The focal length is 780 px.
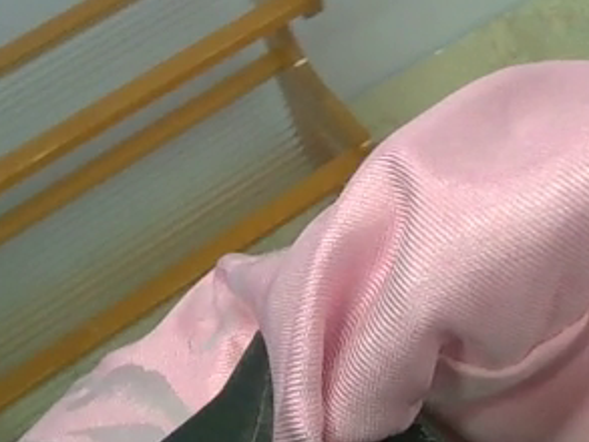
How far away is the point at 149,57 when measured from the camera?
58.4 cm

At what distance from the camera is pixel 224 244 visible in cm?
57.4

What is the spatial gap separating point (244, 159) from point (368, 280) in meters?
0.630

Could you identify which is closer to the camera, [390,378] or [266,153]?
[390,378]

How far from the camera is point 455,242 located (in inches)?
3.30

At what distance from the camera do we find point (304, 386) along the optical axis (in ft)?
0.289

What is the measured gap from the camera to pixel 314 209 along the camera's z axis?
57.4 centimetres

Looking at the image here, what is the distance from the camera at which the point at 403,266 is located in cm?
8.6

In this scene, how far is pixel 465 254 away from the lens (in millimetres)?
83

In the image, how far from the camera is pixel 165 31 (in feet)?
1.908

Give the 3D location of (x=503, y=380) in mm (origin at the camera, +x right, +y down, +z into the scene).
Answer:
(27, 21, 100)

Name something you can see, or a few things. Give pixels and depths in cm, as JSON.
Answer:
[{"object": "wooden rack", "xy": [15, 165], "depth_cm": 47.4}]

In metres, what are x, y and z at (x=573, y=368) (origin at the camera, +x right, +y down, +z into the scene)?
(0.037, 0.020, 0.101)

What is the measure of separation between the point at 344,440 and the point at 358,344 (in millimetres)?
11

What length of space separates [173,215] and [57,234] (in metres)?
0.105

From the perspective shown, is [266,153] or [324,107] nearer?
[324,107]

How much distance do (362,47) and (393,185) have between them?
70.0 cm
